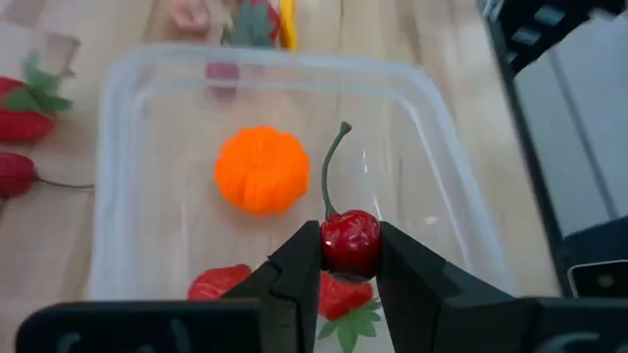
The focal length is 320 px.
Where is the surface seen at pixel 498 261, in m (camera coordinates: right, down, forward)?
(0.089, 0.040, 0.154)

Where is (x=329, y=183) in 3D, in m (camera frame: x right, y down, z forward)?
(0.009, 0.003, 0.218)

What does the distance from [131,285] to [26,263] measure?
4.8cm

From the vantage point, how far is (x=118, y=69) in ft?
0.42

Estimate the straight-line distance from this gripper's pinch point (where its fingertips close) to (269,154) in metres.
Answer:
0.07

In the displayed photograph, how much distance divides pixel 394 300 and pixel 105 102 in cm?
12.5

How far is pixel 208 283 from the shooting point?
0.473 feet

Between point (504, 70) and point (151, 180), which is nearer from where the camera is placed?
point (151, 180)

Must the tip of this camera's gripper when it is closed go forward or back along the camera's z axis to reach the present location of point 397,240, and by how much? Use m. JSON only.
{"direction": "back", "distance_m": 0.022}

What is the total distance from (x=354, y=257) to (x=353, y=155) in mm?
151

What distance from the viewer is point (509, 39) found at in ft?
1.70

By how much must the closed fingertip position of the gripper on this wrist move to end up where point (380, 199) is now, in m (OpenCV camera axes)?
(0.035, -0.005, 0.117)

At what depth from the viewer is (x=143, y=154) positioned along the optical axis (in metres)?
0.19

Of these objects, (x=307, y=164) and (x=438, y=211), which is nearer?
(x=307, y=164)

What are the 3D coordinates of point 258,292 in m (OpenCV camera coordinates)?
(-0.011, 0.021, 0.060)

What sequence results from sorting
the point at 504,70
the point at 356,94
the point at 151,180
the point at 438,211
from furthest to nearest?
the point at 504,70 > the point at 356,94 > the point at 438,211 > the point at 151,180

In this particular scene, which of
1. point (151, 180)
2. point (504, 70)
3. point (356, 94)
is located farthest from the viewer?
point (504, 70)

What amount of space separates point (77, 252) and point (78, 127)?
7.2 centimetres

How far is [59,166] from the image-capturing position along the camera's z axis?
0.17m

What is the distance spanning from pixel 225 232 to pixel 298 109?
4.15 inches

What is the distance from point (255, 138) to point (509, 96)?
0.931ft

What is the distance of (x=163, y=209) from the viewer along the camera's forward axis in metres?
0.18

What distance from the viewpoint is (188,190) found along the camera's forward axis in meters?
0.19

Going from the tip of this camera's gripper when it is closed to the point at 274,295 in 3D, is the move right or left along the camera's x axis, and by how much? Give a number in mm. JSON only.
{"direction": "left", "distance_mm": 18}

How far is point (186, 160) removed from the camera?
0.19m

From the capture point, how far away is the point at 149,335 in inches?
1.40

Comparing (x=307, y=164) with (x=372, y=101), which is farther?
(x=372, y=101)
